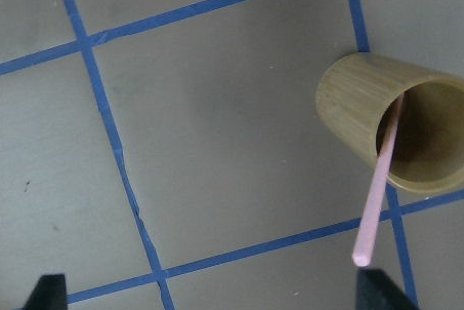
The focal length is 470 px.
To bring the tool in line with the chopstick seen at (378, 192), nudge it right.
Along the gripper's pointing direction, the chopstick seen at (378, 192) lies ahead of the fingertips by 12.4 centimeters.
